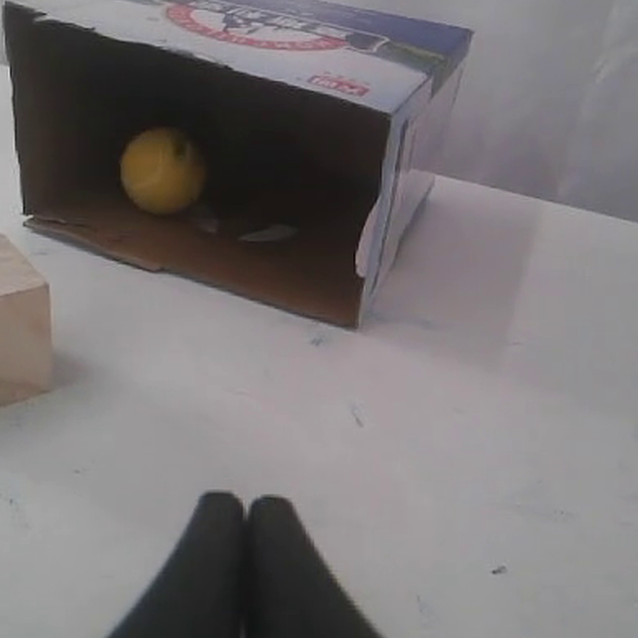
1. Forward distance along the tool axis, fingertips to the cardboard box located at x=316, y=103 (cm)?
That'd be 35.3 centimetres.
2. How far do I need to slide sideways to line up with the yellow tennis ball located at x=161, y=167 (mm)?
My estimate is 50 millimetres to the left.
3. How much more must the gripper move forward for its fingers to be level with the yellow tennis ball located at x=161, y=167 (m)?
About 0.439 metres, forward only.
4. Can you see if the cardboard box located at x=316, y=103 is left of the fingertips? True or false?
False.
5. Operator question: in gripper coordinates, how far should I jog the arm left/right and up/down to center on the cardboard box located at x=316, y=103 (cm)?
Shift 4.2 centimetres to the right and 3.8 centimetres up.
